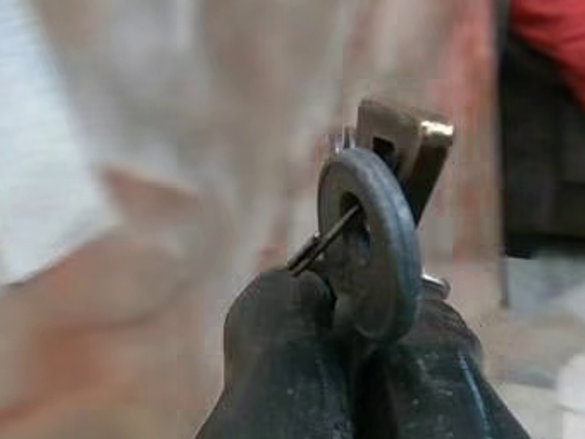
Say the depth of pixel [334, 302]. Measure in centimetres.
8.4

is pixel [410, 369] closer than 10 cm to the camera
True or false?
true

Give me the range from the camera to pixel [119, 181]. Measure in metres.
0.176

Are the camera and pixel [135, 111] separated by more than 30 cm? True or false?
false

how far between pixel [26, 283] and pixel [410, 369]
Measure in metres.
0.105

